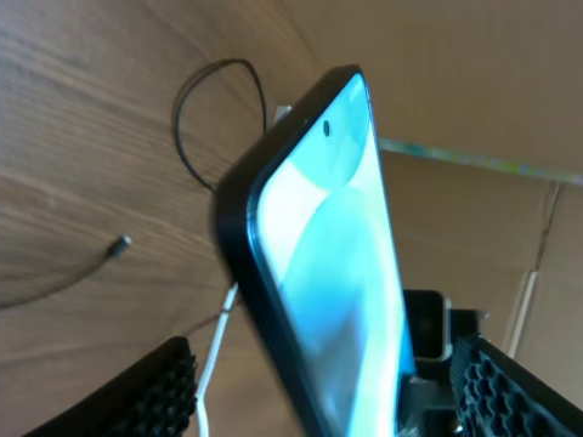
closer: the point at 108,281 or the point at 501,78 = point at 108,281
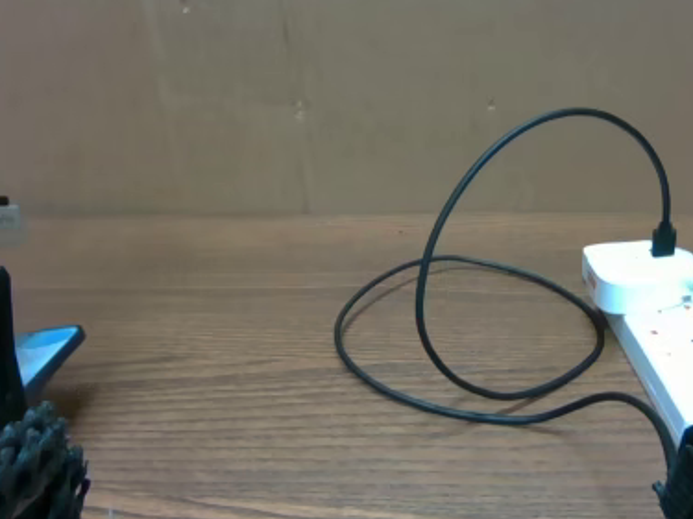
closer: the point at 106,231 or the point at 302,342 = point at 302,342
